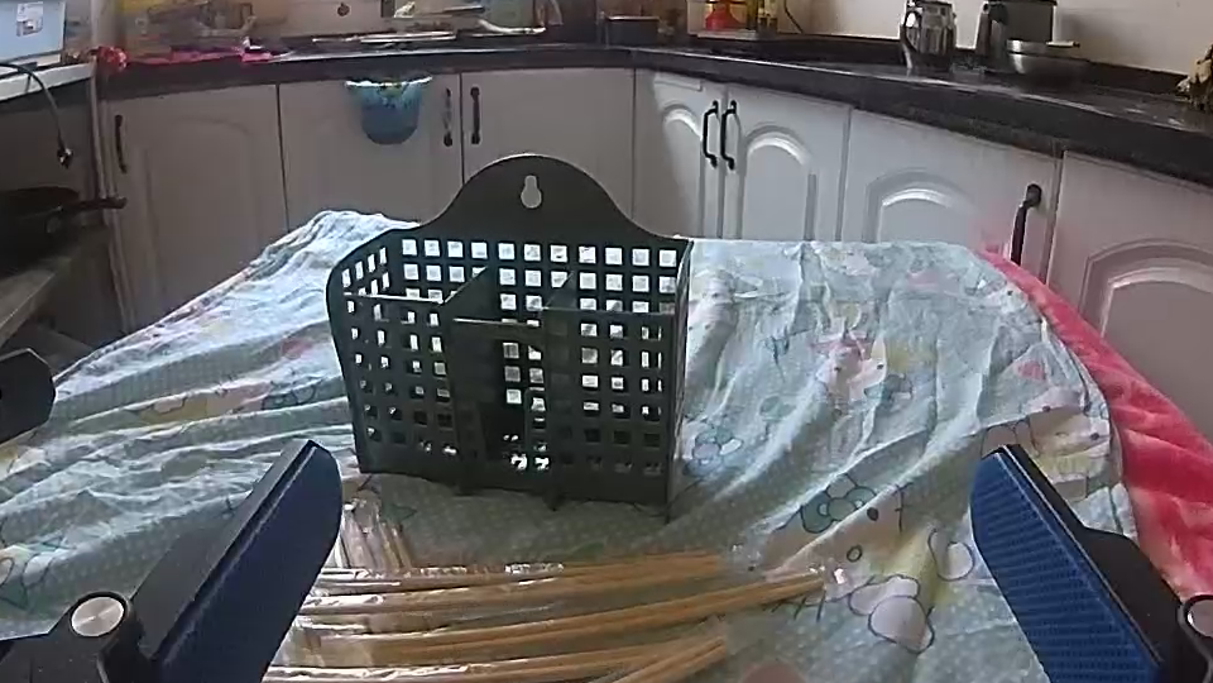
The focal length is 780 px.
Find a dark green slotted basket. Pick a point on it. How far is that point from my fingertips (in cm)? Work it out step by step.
Where the fingertips would meet: pixel (664, 451), depth: about 12.9 cm
Dark green slotted basket: pixel (513, 334), depth: about 35.2 cm
Forward = object depth - fingertip depth = 35.2 - 12.9 = 22.3 cm
Right of the fingertips: about -6.8 cm
Down from the fingertips: about 0.8 cm
Distance = sqrt(forward^2 + right^2 + down^2) = sqrt(22.3^2 + (-6.8)^2 + 0.8^2) = 23.3 cm
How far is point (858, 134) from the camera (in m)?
1.055
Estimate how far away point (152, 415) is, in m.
0.415
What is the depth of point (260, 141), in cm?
149.9
